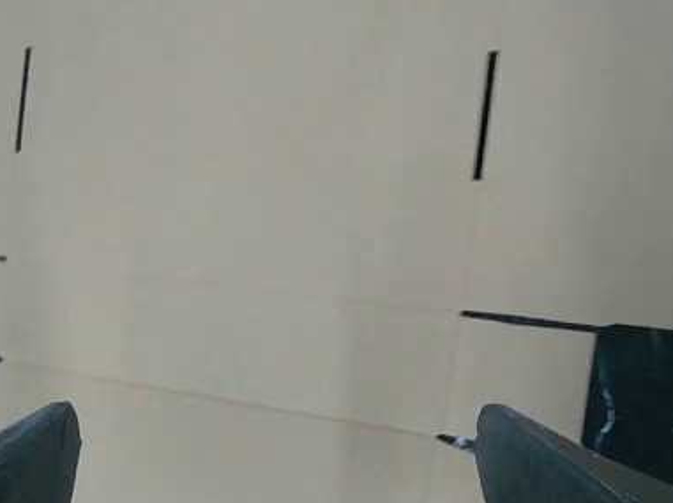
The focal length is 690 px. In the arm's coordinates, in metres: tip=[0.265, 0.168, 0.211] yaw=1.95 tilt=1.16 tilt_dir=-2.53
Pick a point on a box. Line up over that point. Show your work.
Box: at (214, 154)
Going straight down, the gripper lands at: (479, 459)
Offset right in the image ≈ -0.112 m
Offset up in the image ≈ 0.157 m
Image right, in the arm's axes = (cos(yaw), sin(yaw)) = (cos(1.95), sin(1.95)) = (-0.370, 0.929)
Image up, in the arm's axes = (-sin(yaw), cos(yaw)) = (-0.929, -0.370)
Move = offset right × image right + offset up × image up = -0.112 × (-0.370, 0.929) + 0.157 × (-0.929, -0.370) = (-0.104, -0.162) m
New position = tip + move = (0.265, 0.168) + (-0.104, -0.162) = (0.161, 0.006) m
Length of the move = √((-0.104)² + (-0.162)²) = 0.193 m
Lined up before moving (within 0.02 m)? 0.193 ≥ 0.02, so no
